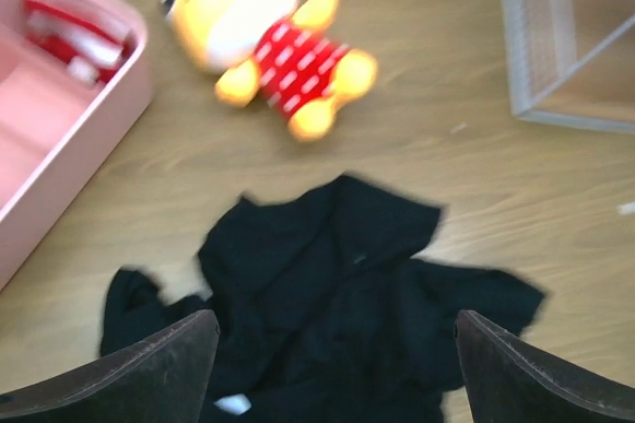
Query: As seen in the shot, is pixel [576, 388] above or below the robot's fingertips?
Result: below
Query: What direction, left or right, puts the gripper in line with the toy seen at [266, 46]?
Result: left
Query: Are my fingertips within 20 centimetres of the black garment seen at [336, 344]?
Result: no
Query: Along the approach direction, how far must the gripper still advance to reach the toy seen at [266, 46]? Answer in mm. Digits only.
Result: 311
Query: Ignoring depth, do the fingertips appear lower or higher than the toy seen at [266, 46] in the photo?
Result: lower
